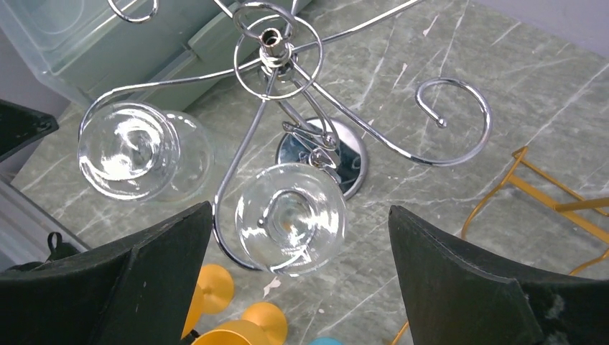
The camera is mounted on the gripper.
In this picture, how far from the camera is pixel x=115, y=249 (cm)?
8.9 cm
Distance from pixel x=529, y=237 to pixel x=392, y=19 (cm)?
41.3 cm
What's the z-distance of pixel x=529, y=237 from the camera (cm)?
45.2 cm
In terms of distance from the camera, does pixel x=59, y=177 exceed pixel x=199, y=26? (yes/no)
yes
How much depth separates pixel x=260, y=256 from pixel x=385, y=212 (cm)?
32.7 cm
